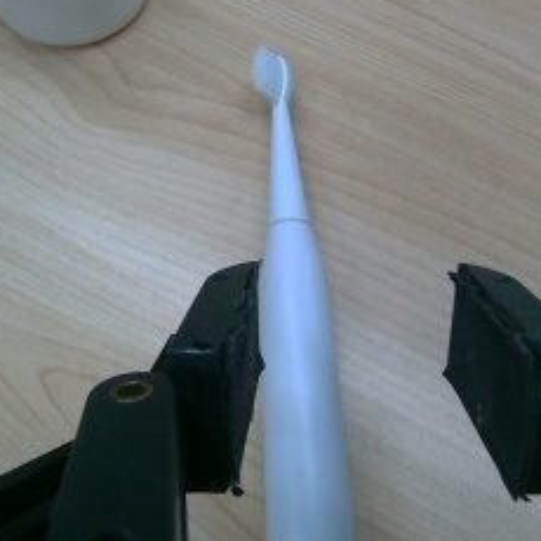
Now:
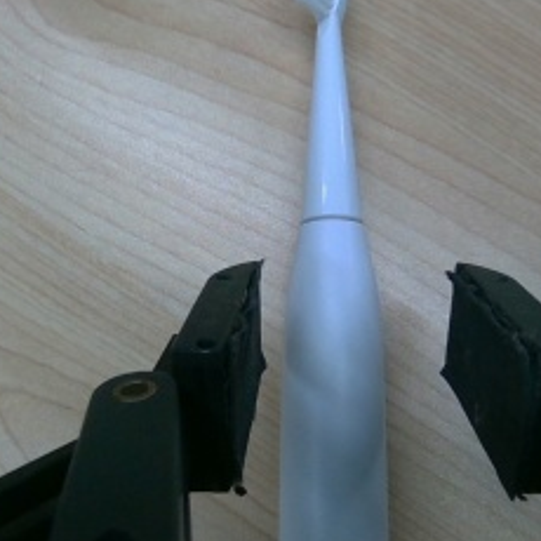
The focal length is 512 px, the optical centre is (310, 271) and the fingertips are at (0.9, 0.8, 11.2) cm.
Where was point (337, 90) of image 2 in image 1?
[287, 139]
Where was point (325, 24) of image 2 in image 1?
[277, 106]
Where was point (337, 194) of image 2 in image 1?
[290, 203]
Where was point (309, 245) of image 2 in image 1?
[271, 245]
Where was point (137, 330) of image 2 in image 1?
[153, 320]
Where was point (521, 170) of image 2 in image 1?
[424, 192]
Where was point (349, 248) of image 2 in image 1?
[301, 246]
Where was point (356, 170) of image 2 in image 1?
[305, 195]
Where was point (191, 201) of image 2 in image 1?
[188, 227]
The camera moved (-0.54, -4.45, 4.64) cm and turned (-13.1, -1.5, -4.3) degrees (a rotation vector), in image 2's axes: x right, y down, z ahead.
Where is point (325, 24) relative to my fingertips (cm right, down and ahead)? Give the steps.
Same point in image 1: (277, 106)
Lens distortion: small
Without the rotation = (277, 106) rotated by (13.1, 1.5, 4.3) degrees = (306, -38)
Disparity in y = -38 - 24 = -62 px
Pixels from centre = -38 - 271 = -309 px
Depth = (focal length * move down - pixels from centre * move ahead) / disparity = (512 * (-4.45) - (-309) * 4.64) / (-62) = (-2278.4 - (-1433.76)) / (-62) = -844.64 / (-62) = 13.6 cm
Right of the camera = (x - centre x) * depth / focal length = (325 - 310) * 13.6 / 512 = 0.4 cm
Down from the camera = (y - centre y) * depth / focal length = (24 - 271) * 13.6 / 512 = -6.6 cm
From the fingertips = (right, down, depth) - fingertips = (0.4, -6.6, 13.6) - (0.9, 0.8, 11.2) = (-0.5, -7.4, 2.4) cm
Is that point where the fingertips would close? no
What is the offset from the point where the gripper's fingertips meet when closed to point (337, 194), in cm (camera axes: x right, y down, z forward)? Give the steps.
Same point in image 1: (290, 203)
Lens distortion: small
Without the rotation = (290, 203) rotated by (13.1, 1.5, 4.3) degrees = (313, 77)
Disparity in y = 77 - 194 = -117 px
Pixels from centre = 77 - 271 = -194 px
Depth = (focal length * move down - pixels from centre * move ahead) / disparity = (512 * (-4.45) - (-194) * 4.64) / (-117) = (-2278.4 - (-900.16)) / (-117) = -1378.24 / (-117) = 11.8 cm
Right of the camera = (x - centre x) * depth / focal length = (337 - 310) * 11.8 / 512 = 0.6 cm
Down from the camera = (y - centre y) * depth / focal length = (194 - 271) * 11.8 / 512 = -1.8 cm
From the fingertips = (right, down, depth) - fingertips = (0.6, -1.8, 11.8) - (0.9, 0.8, 11.2) = (-0.3, -2.6, 0.6) cm
Is that point where the fingertips would close? no
